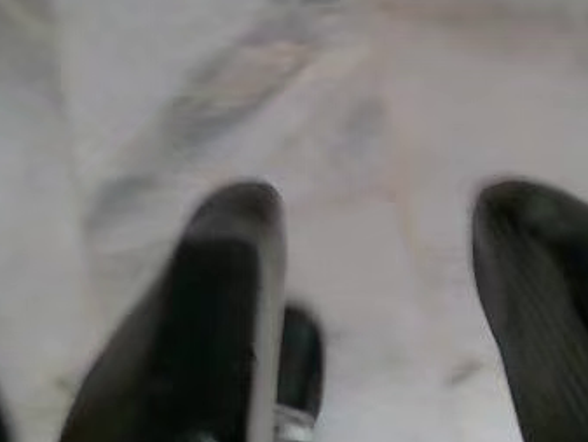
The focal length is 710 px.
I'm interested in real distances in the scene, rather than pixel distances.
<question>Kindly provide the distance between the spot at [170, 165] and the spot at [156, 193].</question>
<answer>32 millimeters</answer>
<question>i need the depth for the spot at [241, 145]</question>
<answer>712 millimeters</answer>
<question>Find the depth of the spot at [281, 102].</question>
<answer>713 millimeters</answer>
